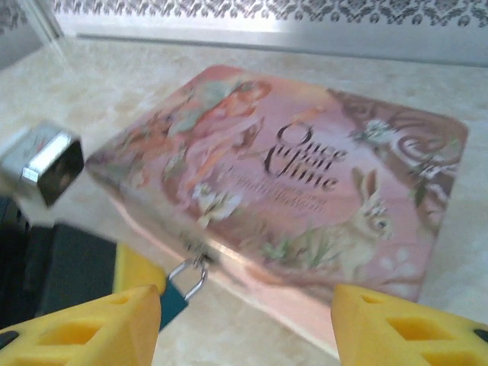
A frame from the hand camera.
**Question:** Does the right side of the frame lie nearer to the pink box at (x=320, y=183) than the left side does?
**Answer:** Yes

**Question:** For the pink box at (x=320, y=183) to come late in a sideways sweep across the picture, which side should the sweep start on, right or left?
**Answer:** Left

